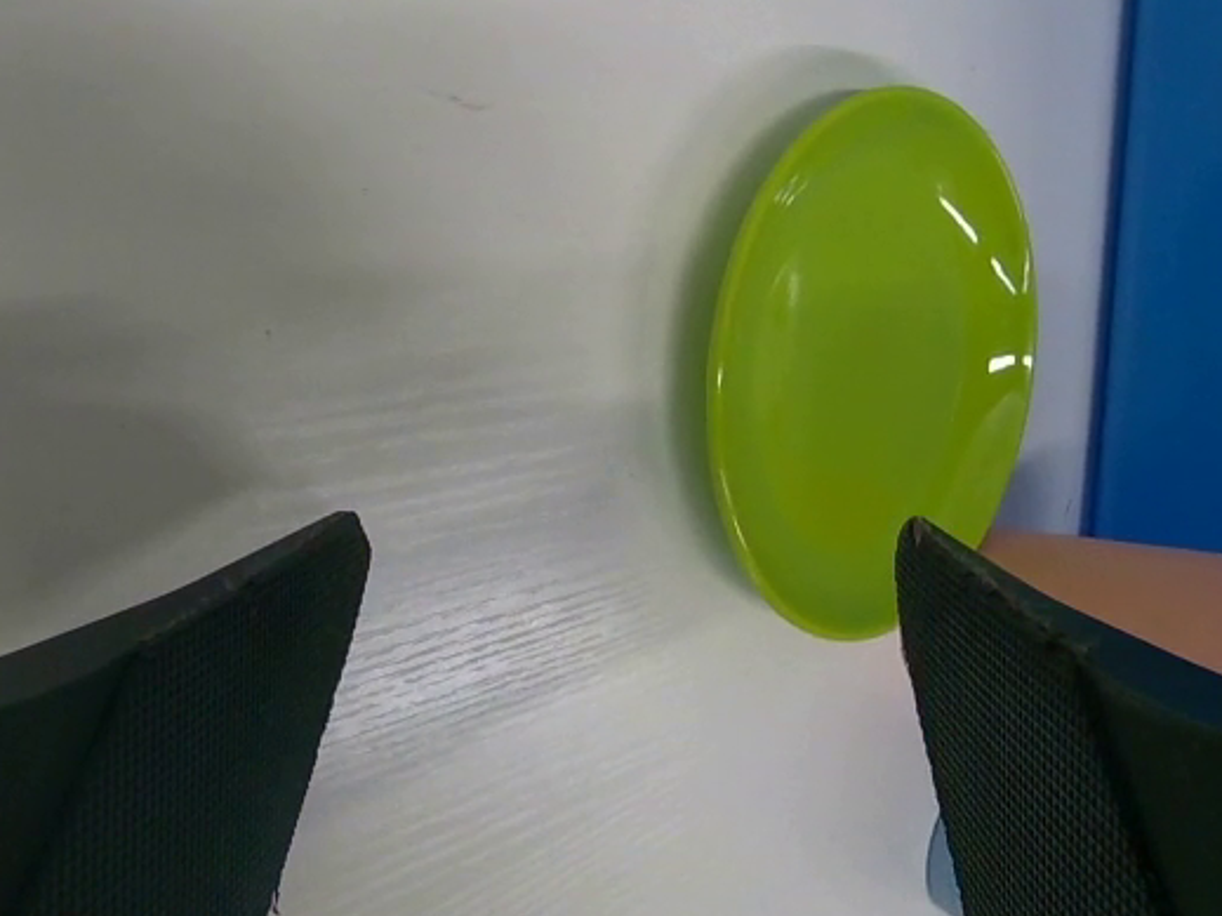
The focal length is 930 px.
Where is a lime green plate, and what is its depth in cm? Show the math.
Position in the image: (874, 354)
Endpoints: (851, 638), (888, 88)
Span in pixels = sqrt((888 - 851)^2 + (638 - 88)^2) = 551 px
Real span: about 14.8 cm
Distance from the camera = focal length * real span / span in pixels = 930 * 14.8 / 551 = 25.0 cm
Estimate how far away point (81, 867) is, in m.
0.077
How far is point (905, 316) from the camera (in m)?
0.267
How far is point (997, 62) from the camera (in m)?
0.297
